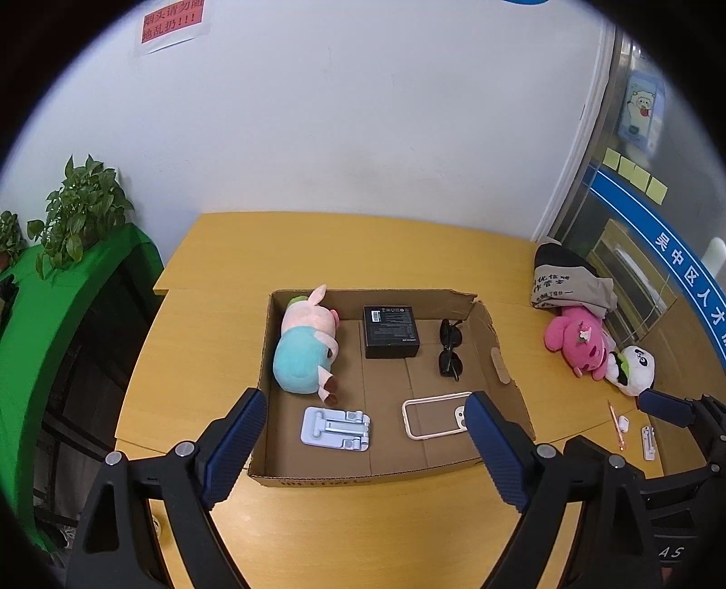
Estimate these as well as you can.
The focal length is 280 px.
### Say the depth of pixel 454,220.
37.2 inches.

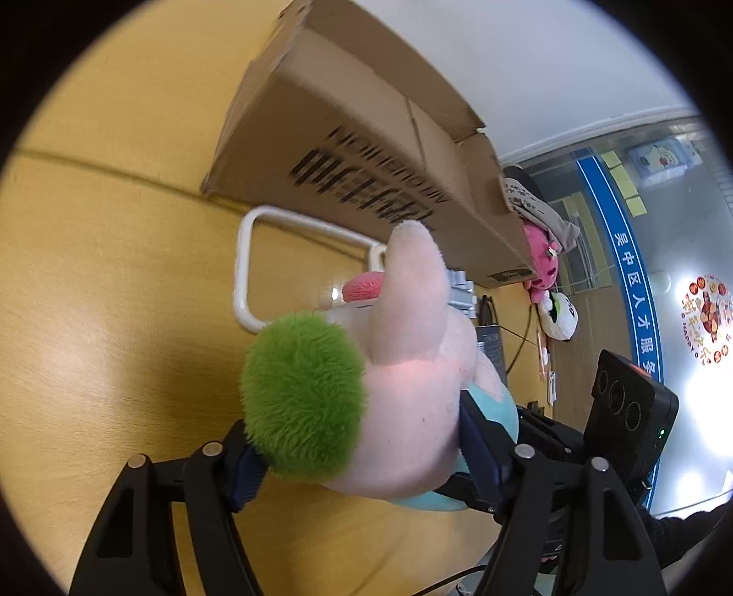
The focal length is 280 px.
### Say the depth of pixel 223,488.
2.5 inches.

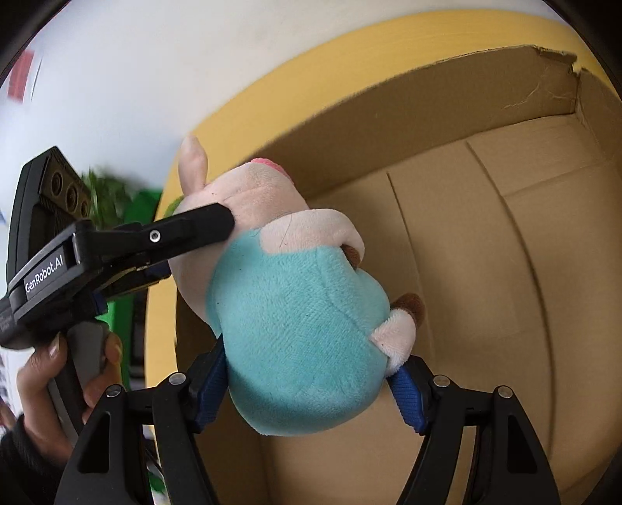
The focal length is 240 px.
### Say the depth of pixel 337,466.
5.3 inches.

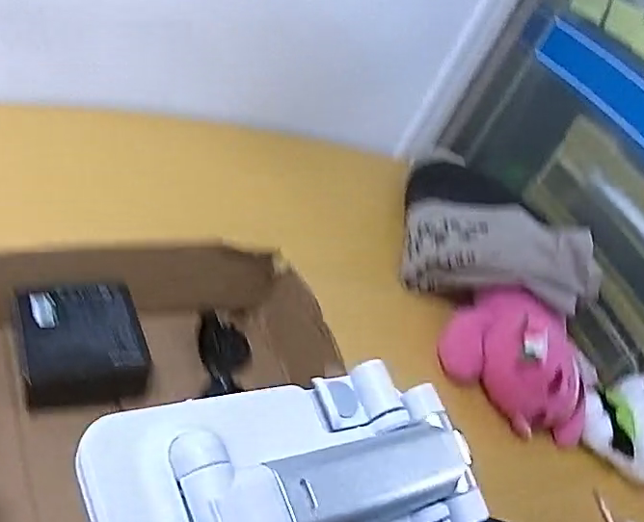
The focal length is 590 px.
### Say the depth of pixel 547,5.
40.0 inches.

